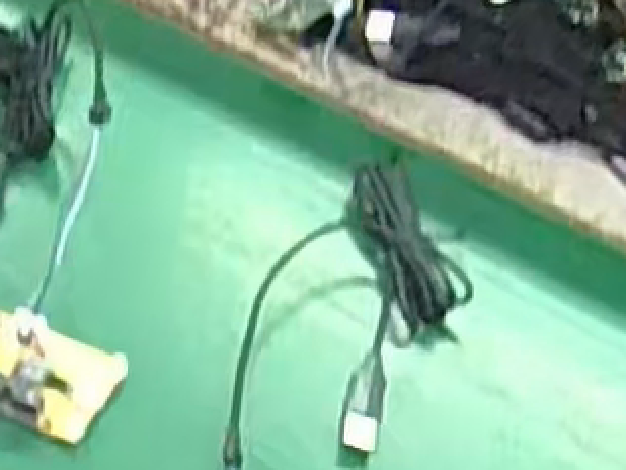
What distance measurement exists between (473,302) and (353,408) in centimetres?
8.9

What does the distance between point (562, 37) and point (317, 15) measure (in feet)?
0.423

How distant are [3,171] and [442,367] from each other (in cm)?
22.7

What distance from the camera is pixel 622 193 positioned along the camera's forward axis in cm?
65.8

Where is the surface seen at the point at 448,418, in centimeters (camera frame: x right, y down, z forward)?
(5.6, 7.6, 54.8)

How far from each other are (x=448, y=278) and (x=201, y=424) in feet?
0.444

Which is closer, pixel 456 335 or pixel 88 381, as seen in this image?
pixel 88 381

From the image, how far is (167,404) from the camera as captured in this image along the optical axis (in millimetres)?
524

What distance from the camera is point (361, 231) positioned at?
2.069 feet

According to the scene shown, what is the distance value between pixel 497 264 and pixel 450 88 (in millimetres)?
132

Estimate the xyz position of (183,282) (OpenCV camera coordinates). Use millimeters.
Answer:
(-58, 21, 587)

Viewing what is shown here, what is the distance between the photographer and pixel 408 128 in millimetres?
689

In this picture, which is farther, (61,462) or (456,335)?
(456,335)

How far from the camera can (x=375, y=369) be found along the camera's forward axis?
556mm

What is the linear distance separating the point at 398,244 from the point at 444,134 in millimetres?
106

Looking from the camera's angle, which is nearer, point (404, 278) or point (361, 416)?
point (361, 416)

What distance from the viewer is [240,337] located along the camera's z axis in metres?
0.551

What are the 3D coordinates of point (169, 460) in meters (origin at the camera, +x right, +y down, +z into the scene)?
(-0.056, 0.088, 0.506)

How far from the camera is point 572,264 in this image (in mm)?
617

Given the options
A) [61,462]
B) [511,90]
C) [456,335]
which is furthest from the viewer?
[511,90]

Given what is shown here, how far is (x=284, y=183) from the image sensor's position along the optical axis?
0.672 meters

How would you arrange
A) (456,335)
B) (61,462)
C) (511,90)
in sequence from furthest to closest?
(511,90) → (456,335) → (61,462)

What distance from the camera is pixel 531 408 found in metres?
0.558
